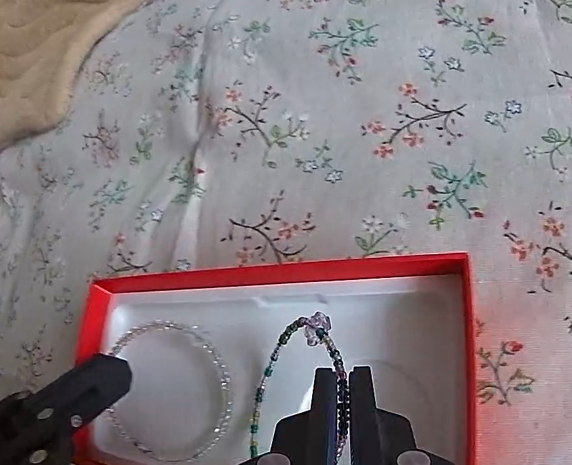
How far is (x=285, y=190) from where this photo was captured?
0.25 m

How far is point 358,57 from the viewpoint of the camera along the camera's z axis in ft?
0.82

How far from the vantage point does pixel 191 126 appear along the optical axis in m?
0.30

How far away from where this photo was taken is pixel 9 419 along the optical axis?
0.447 ft

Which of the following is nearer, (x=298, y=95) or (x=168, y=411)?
(x=168, y=411)

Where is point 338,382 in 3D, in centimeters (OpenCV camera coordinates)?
(1.4, 4.1, 10.9)

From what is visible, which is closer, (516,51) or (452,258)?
(452,258)

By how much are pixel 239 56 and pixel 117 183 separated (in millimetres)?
141

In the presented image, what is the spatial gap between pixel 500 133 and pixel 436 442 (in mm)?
164

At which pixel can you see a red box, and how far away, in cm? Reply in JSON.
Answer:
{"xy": [282, 270], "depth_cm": 16.3}

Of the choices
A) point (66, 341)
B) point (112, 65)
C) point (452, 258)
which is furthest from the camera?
point (112, 65)

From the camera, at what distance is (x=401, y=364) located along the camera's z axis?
145 mm

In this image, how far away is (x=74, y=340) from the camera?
0.26 meters

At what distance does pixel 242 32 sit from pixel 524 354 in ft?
0.93

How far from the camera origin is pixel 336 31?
0.849ft

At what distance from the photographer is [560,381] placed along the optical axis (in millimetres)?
140

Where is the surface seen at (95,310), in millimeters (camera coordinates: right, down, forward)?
(-101, 38, 199)

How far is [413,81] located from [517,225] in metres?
0.11

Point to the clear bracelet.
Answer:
[222, 365]
